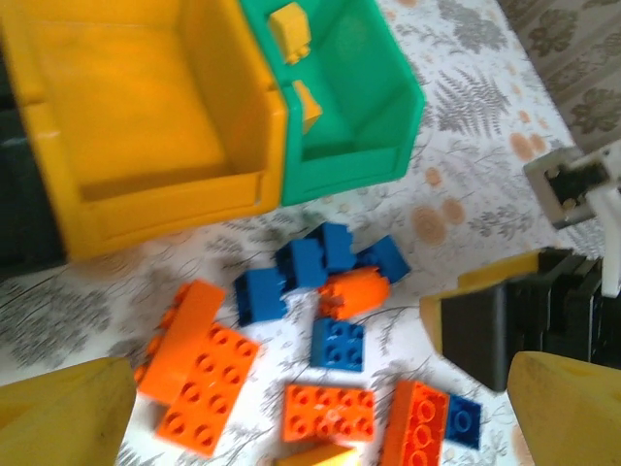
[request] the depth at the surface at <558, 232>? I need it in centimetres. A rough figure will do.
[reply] Looks like 44 cm.
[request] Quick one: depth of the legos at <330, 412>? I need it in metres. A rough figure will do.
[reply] Approximately 0.24 m.
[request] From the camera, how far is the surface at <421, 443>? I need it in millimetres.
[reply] I'd estimate 250 mm.
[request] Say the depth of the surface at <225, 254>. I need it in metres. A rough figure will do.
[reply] It's 0.25 m away.
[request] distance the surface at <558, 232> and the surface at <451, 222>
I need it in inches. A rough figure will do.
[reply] approx 7 in
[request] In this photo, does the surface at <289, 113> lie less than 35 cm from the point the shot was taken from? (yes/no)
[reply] Yes
